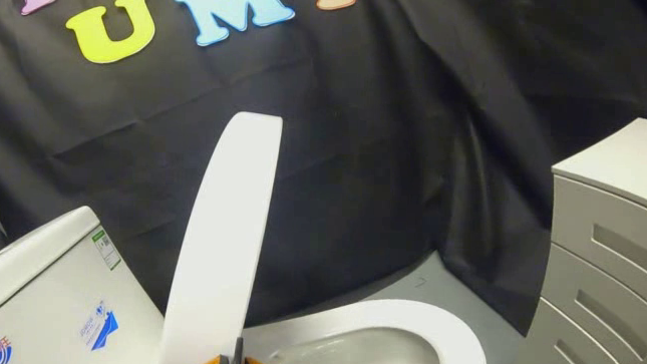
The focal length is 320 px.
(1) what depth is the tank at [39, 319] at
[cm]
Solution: Roughly 21.8 cm from the viewpoint.
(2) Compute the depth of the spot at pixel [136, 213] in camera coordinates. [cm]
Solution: 95.6 cm from the camera.
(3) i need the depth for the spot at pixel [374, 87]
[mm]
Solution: 1122 mm or so.
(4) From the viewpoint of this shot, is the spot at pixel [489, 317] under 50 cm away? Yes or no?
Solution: No
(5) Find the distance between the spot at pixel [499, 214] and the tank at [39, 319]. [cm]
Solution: Around 116.6 cm, point to point.
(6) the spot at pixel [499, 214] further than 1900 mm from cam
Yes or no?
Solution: No
